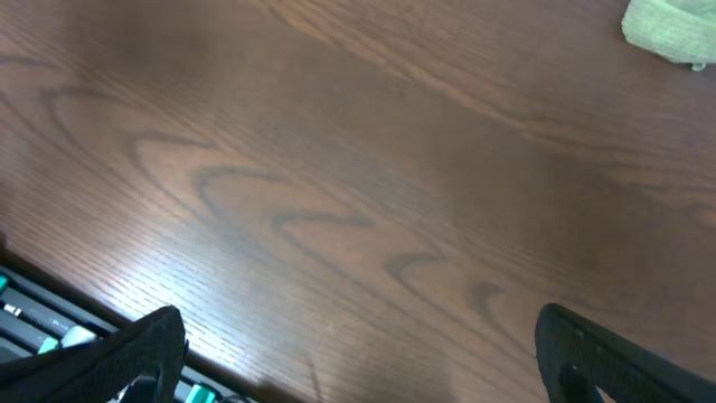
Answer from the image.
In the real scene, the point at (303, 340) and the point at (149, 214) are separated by 21.5 centimeters, point to point.
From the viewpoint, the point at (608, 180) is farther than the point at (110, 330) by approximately 7.2 centimeters.
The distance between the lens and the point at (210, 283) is 37.9 centimeters.
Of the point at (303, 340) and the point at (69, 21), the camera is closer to the point at (303, 340).
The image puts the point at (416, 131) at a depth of 42.8 centimeters.
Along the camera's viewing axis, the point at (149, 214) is 39.2 centimeters out.
